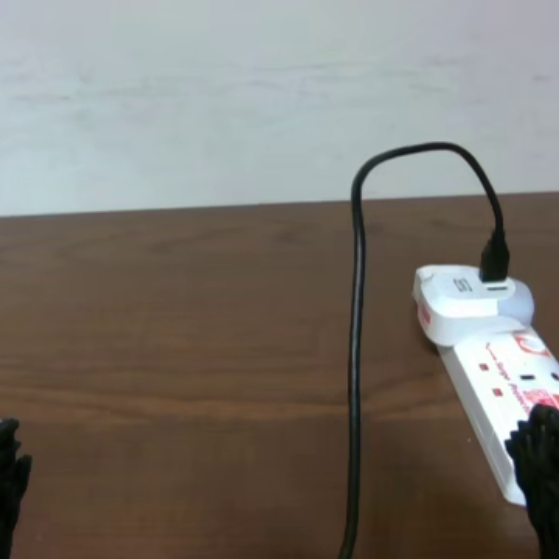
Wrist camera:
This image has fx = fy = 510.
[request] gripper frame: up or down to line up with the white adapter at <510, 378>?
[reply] Down
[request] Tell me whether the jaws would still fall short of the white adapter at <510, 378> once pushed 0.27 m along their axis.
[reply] No
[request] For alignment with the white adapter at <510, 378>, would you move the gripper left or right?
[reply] right
